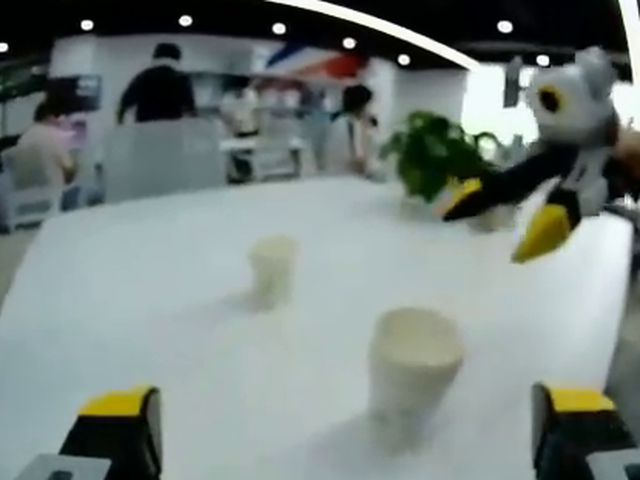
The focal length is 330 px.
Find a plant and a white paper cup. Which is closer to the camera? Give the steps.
Plant: pixel (435, 152), depth ~ 78.1 cm
White paper cup: pixel (275, 255), depth ~ 42.6 cm
Compare the depths: 42.6 < 78.1
Closer: white paper cup
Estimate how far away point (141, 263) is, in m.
0.530
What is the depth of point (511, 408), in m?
0.281
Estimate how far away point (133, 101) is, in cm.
179.9
